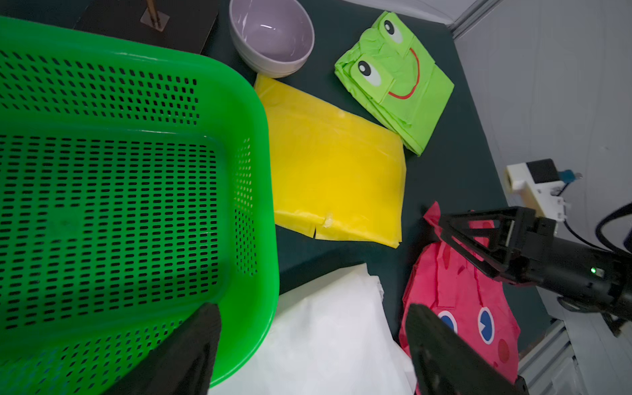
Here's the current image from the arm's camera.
Q: How far does the surface at (554, 219) lie from the point of view of this shot? A rough figure will do.
A: 9 inches
Q: What's the camera's distance to the surface at (61, 177)? A rough figure will do.
A: 9 inches
Q: At what distance from the camera does the surface at (443, 314) appear? A rough figure will do.
A: 14 inches
Q: What's the camera depth reading for the surface at (108, 17)? A rough figure will do.
A: 10 inches
